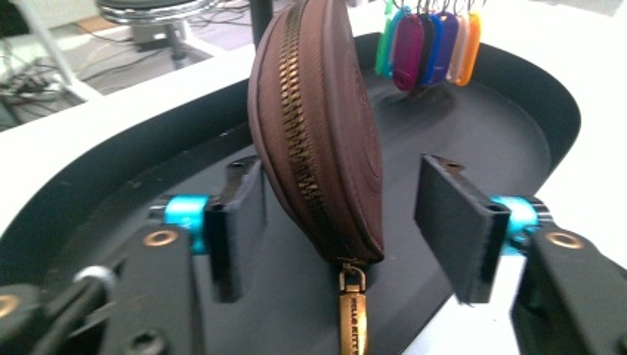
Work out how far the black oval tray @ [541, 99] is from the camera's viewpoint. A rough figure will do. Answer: 20 centimetres.
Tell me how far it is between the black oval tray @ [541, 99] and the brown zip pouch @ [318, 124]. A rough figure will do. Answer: 19 centimetres.
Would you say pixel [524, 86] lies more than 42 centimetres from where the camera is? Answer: No.
